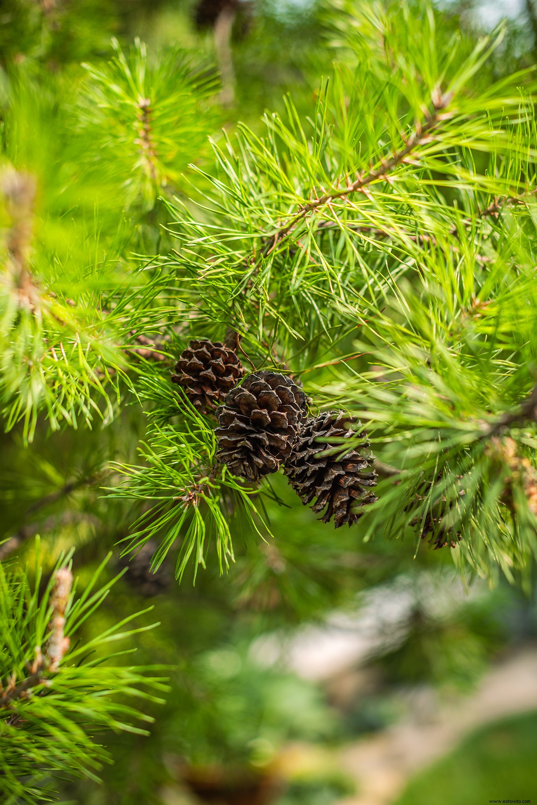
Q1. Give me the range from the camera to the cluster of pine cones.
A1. Approximately 24.4 centimeters.

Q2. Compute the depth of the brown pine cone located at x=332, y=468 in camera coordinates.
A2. Approximately 23.8 centimeters.

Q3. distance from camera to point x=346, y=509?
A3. Approximately 23.7 centimeters.

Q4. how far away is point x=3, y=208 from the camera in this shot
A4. Approximately 18.7 centimeters.

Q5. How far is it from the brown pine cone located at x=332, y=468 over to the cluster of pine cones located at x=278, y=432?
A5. Approximately 2.8 centimeters.

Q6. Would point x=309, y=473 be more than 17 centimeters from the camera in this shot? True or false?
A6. True.

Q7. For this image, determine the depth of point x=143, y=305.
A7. Approximately 25.6 centimeters.

